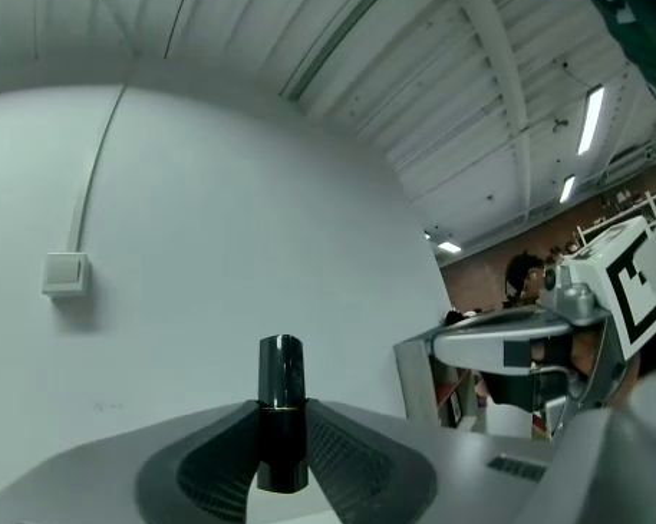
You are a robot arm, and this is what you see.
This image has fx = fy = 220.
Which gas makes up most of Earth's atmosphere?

Nitrogen

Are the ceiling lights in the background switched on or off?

The ceiling lights are switched on.

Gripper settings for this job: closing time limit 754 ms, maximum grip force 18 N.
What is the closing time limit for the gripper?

The closing time limit is 754 ms.

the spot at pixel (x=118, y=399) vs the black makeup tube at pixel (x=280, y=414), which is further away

I'd go with the spot at pixel (x=118, y=399).

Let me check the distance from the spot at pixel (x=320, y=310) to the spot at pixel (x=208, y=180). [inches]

About 21.0 in apart.

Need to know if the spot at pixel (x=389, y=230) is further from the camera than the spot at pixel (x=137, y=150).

yes

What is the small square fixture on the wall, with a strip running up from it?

It looks like a light switch.

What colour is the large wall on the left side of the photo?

White

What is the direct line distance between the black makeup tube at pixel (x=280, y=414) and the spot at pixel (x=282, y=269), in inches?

~21.6 in

